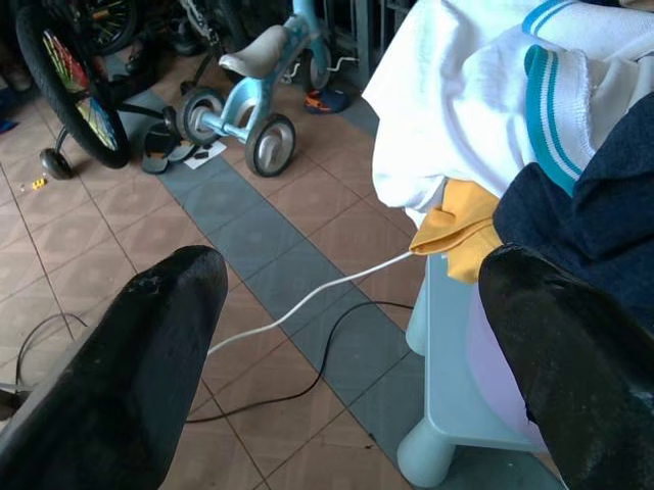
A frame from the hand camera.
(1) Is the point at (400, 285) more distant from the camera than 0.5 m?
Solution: Yes.
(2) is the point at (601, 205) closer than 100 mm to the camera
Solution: No.
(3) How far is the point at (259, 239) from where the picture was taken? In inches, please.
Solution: Roughly 40.6 in.
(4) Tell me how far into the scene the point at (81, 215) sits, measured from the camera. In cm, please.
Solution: Roughly 114.0 cm.
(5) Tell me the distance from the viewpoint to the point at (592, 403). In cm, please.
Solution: Roughly 6.2 cm.
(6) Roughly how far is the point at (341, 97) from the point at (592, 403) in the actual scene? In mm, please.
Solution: Roughly 1267 mm.
